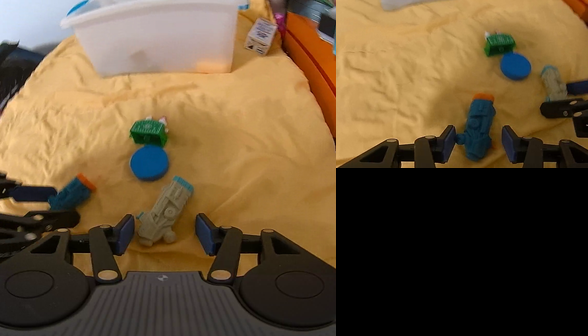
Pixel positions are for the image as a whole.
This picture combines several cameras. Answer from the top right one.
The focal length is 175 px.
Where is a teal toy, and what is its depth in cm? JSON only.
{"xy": [479, 129], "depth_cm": 15.4}
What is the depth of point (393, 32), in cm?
22.0
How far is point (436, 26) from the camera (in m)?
0.236
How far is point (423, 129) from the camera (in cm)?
16.6
